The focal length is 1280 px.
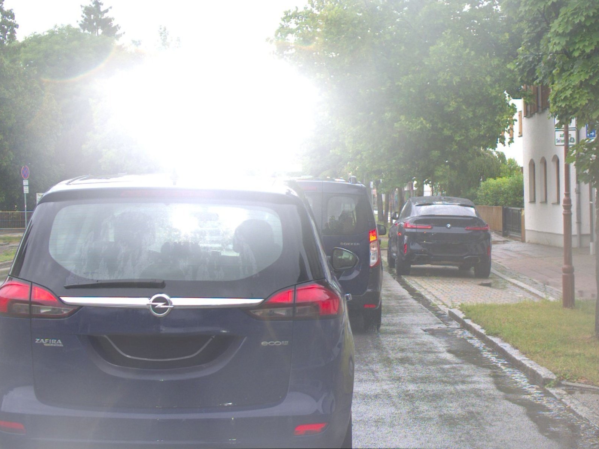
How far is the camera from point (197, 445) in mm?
5661

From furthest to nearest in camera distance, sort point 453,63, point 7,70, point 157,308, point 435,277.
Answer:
point 7,70, point 453,63, point 435,277, point 157,308

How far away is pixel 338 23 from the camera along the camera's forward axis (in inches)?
1507

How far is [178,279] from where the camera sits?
5.75m

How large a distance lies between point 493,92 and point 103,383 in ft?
111

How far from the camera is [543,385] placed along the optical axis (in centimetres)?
1086

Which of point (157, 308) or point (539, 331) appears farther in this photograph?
point (539, 331)

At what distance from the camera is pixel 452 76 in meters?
35.5

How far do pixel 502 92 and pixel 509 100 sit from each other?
0.33 m

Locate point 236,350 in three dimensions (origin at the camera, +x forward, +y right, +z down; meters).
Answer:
(5.76, -0.28, 0.56)

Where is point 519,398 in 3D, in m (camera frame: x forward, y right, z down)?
(10.25, 1.76, 1.38)

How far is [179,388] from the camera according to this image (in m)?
5.71

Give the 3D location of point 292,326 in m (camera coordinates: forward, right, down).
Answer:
(5.79, -0.03, 0.46)

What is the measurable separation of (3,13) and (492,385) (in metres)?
35.8

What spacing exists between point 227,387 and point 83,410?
639 millimetres

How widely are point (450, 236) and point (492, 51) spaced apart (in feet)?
50.3

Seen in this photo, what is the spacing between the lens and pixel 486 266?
1028 inches

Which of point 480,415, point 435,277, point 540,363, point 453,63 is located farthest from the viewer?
point 453,63

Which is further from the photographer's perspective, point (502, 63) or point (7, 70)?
point (7, 70)

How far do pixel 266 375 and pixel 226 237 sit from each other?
65 cm

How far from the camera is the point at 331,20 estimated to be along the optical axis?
41367 millimetres

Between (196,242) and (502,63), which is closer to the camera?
(196,242)

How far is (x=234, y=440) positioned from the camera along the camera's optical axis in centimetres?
567
